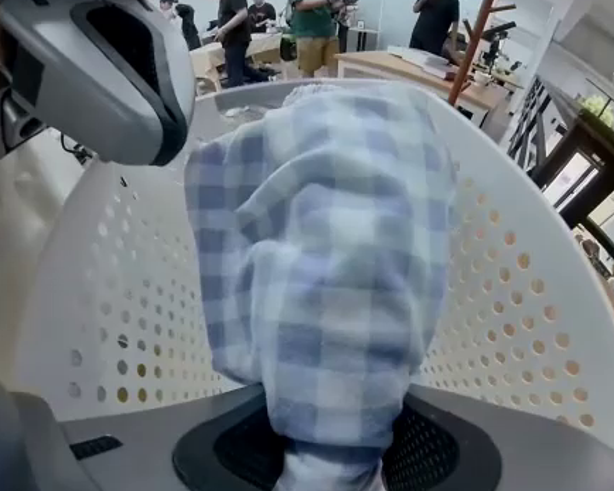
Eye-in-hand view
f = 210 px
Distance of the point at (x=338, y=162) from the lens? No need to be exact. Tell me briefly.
Its depth is about 73 mm.
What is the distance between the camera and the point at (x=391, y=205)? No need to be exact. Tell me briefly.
Roughly 71 mm from the viewpoint.
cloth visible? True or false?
true
